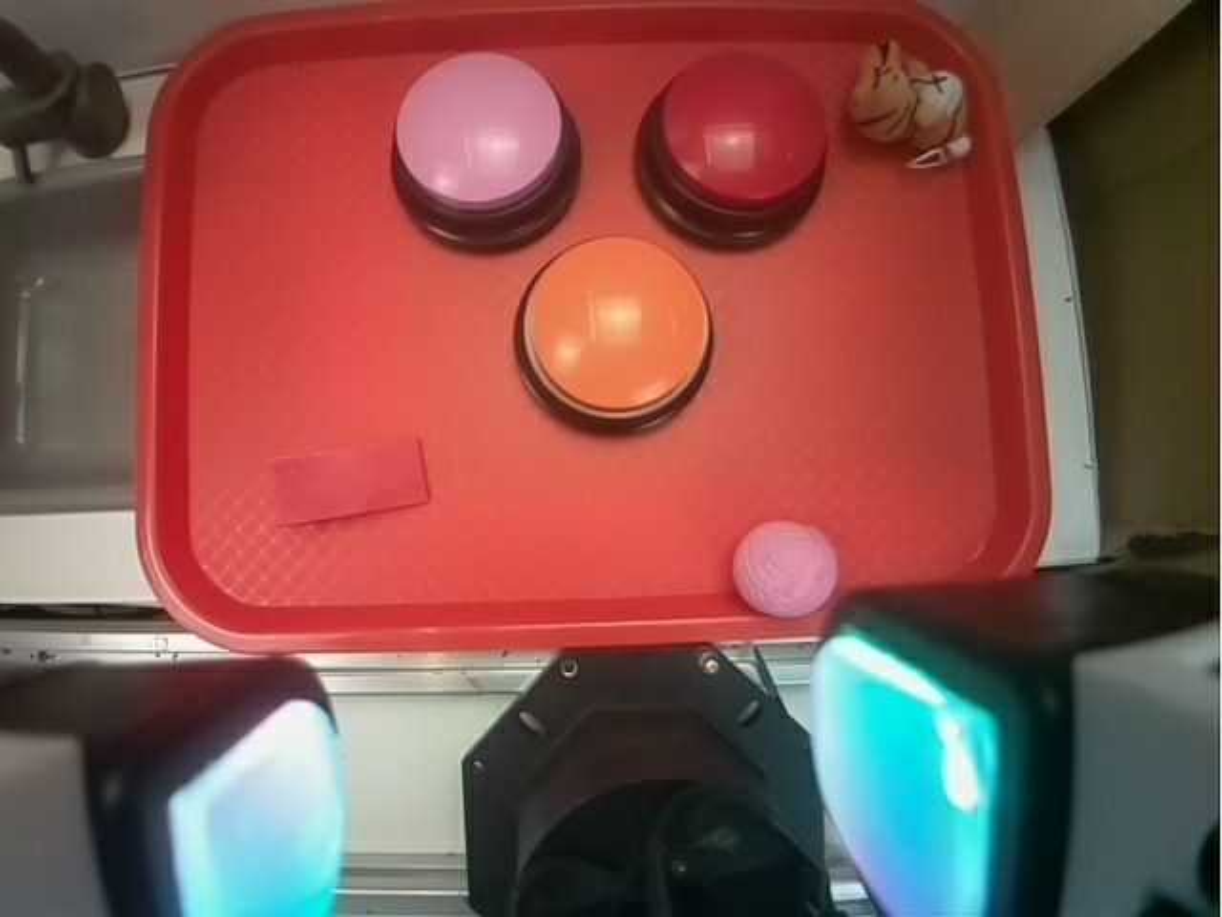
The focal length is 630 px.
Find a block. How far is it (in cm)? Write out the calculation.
Position in the image: (348, 480)
Edges: (273, 494), (424, 470)
Size in pixels = √((424 − 273)² + (494 − 470)²) = 153 px
Physical size ≈ 7.2 cm
Distance = focal length × physical size ÷ size in pixels = 630 × 7.2 ÷ 153 = 29.6 cm
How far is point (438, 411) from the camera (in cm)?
29.6
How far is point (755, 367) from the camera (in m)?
0.30
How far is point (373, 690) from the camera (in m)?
0.30
